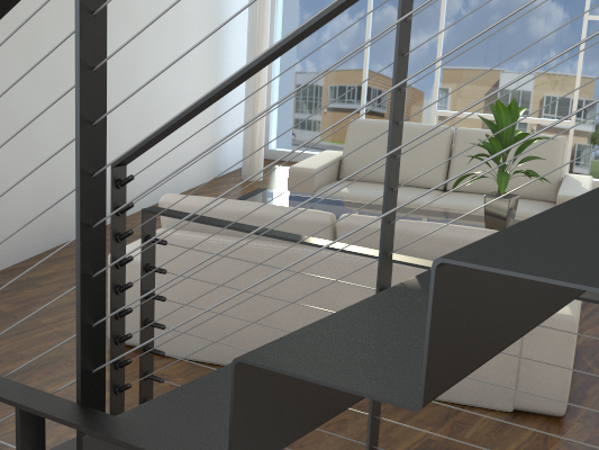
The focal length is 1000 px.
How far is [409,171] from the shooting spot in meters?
5.80

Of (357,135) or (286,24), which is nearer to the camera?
(357,135)

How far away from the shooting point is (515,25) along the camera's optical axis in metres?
7.28

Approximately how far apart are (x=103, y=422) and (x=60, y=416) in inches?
2.3

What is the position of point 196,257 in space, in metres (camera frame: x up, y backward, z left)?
(-0.11, -3.38, 0.35)

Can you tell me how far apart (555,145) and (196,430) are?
463 cm

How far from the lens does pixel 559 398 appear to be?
3114mm

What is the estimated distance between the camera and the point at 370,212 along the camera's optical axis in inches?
186

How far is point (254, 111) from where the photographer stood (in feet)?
22.4

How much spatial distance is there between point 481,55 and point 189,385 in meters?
6.24

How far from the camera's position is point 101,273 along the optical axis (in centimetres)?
132

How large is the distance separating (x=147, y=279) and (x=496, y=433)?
3.90 feet

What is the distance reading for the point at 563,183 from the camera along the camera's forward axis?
214 inches

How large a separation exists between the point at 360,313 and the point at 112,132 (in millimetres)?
4194

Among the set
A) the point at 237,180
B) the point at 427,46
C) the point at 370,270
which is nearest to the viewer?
the point at 370,270

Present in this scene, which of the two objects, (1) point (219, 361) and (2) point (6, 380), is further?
(1) point (219, 361)

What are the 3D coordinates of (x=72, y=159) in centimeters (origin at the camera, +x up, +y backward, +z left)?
(33, -497, 113)

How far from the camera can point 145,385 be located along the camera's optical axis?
2.64 m

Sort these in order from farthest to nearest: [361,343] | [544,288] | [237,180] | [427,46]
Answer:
[427,46] → [237,180] → [544,288] → [361,343]

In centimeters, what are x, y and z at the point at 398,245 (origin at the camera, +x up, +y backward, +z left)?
(-7, -324, -32)

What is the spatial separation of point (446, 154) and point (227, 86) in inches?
148

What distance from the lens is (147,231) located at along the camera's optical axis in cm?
255

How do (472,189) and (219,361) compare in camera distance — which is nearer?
(219,361)
